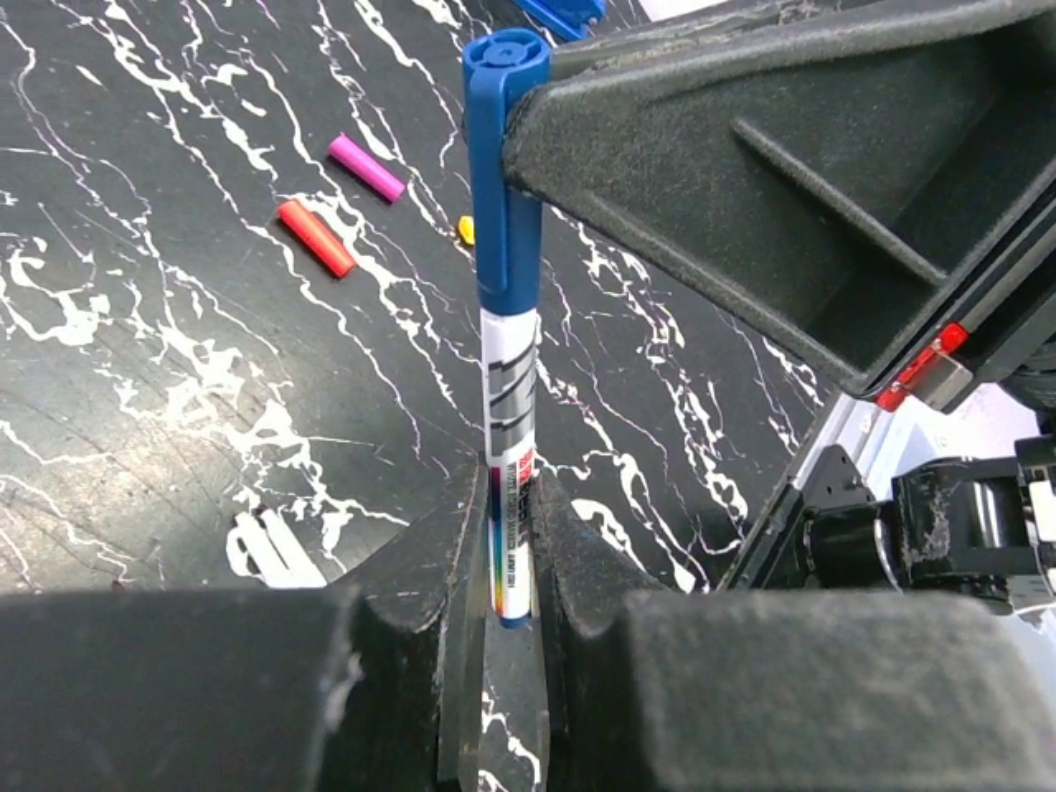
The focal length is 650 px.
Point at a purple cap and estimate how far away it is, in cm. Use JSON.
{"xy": [347, 152], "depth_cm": 33.3}
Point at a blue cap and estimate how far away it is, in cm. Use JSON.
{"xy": [507, 61], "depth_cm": 9.1}
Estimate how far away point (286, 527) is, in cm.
26.9
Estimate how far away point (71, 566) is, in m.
0.227
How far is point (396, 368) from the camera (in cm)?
32.4
